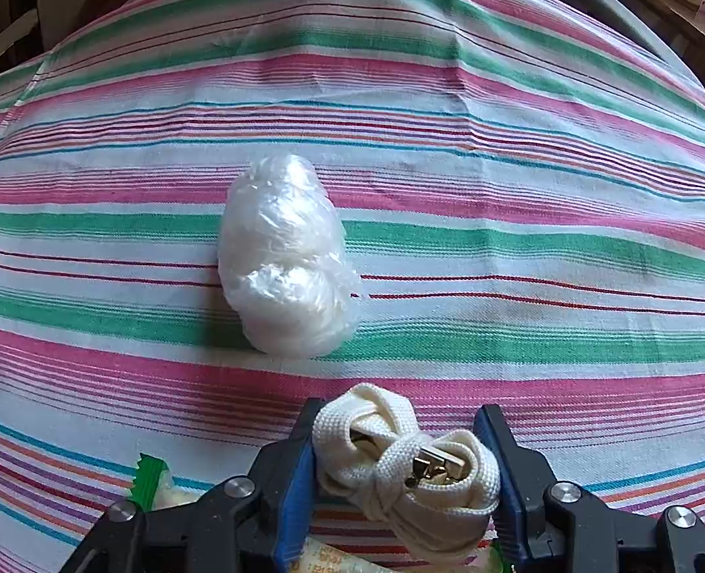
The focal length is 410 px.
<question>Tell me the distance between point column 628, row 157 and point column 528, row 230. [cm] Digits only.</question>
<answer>10.6</answer>
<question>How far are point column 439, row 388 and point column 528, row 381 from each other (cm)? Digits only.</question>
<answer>3.1</answer>
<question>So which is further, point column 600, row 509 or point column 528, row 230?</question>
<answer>point column 528, row 230</answer>
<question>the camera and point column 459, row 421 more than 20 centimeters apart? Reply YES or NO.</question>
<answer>NO</answer>
